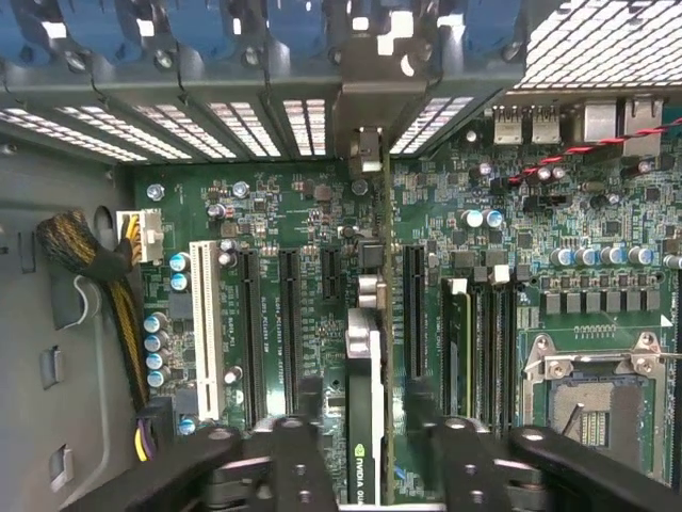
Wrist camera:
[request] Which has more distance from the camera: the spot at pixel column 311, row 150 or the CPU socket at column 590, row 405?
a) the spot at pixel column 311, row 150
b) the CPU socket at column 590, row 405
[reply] b
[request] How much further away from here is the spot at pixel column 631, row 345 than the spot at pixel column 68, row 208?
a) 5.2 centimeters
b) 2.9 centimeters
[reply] a
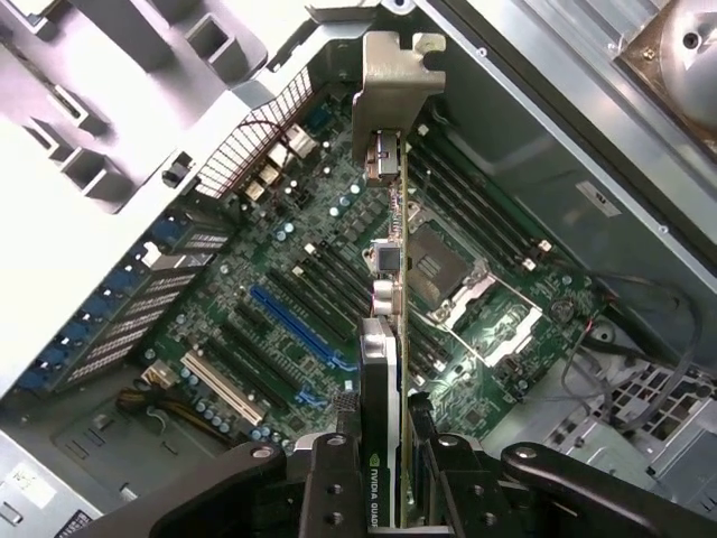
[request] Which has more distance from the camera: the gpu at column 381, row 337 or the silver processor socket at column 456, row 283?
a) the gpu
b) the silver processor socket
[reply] b
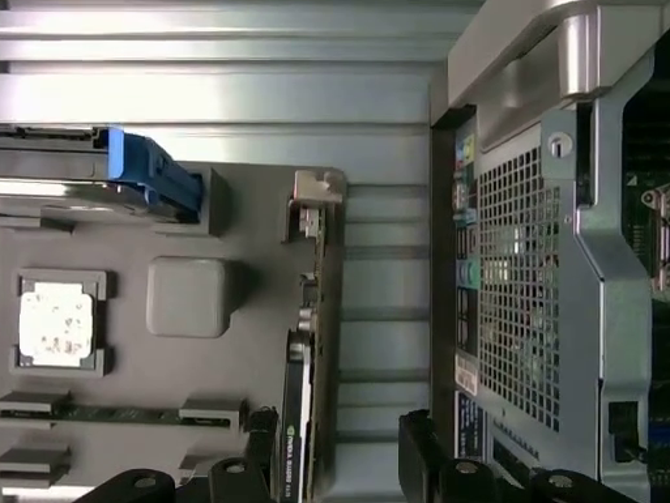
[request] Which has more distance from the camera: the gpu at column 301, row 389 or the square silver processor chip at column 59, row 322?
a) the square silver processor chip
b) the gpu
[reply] a
